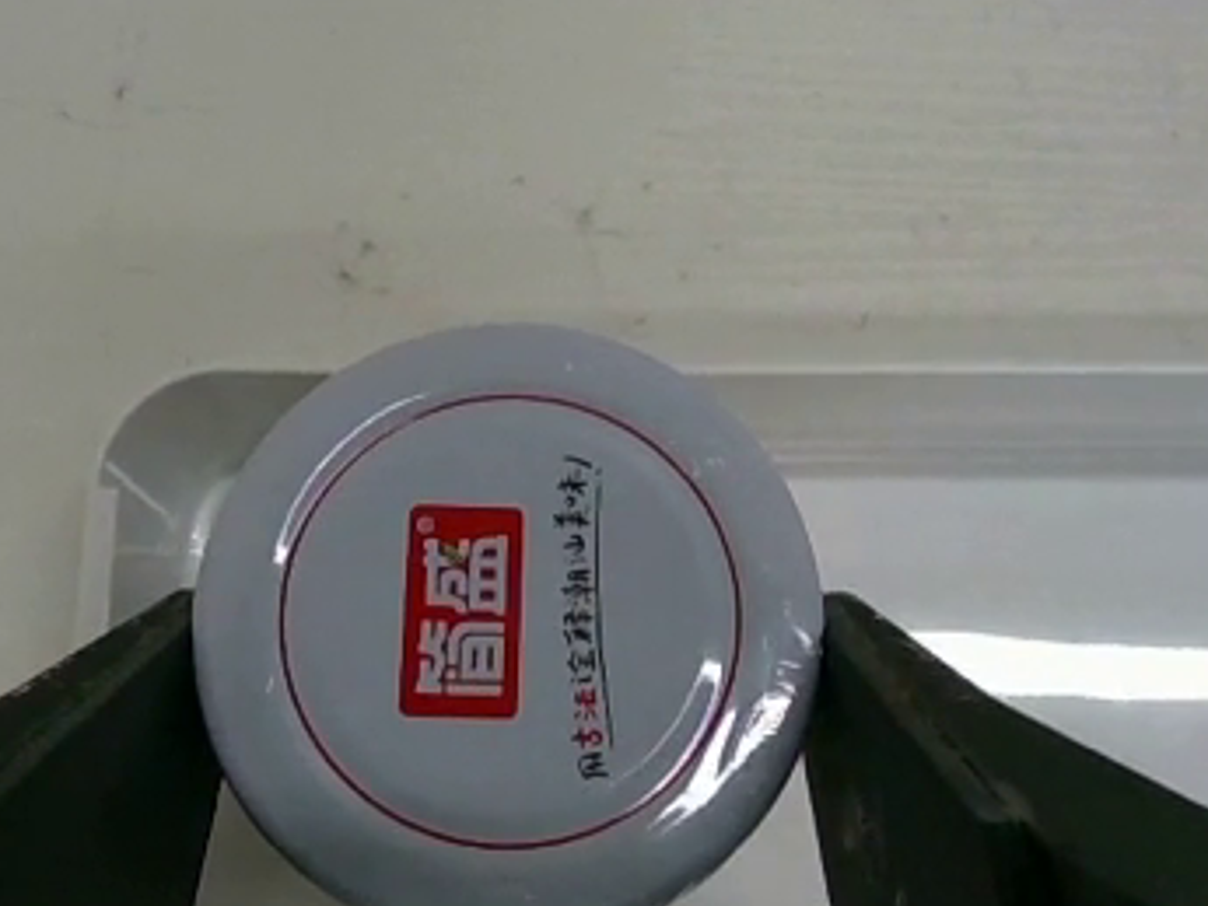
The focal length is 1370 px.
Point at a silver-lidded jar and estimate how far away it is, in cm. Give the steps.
Location: (505, 624)
Edge pixels: (201, 663), (821, 604)
Apparent size = √((821 − 201)² + (663 − 604)²) = 623 px
Actual size ≈ 6.0 cm
Distance from the camera = focal length × actual size / apparent size = 1370 × 6.0 / 623 = 13.2 cm
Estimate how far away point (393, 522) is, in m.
0.13
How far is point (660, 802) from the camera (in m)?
0.12
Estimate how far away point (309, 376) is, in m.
0.20
